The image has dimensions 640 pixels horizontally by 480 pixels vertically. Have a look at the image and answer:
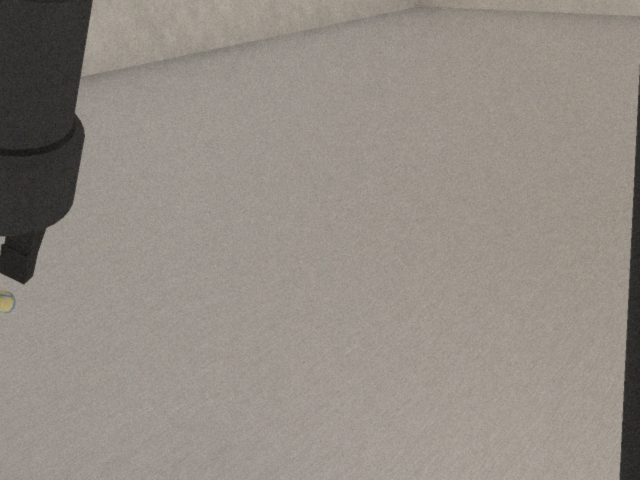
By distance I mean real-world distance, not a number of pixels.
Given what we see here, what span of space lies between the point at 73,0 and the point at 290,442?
436mm

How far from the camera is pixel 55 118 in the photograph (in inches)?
13.28

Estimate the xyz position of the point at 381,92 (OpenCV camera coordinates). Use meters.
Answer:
(0.157, -0.378, 1.892)

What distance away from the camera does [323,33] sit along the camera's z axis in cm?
290.0

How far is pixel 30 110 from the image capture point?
1.063 feet

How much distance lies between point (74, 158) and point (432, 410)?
428mm

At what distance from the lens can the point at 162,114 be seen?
1.747 meters

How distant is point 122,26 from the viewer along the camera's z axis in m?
2.299

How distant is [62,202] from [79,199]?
0.892m

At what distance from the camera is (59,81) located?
325 mm

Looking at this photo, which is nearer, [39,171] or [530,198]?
[39,171]

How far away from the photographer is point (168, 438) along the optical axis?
25.41 inches

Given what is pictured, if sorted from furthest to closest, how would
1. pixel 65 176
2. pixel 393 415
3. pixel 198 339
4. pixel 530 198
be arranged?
pixel 530 198, pixel 198 339, pixel 393 415, pixel 65 176

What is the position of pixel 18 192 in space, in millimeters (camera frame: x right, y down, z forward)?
(-140, -22, 343)

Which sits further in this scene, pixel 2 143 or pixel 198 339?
pixel 198 339

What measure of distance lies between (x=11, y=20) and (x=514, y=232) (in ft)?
2.775

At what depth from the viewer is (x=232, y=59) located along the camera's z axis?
2.417 m

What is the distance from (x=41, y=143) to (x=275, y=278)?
59.9 cm

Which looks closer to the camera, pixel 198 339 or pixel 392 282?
pixel 198 339

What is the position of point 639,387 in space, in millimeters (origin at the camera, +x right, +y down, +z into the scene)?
(52, 24, 121)

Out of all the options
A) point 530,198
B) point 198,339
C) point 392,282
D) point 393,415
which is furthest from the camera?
point 530,198

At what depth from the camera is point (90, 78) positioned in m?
2.191

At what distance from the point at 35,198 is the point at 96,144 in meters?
1.231
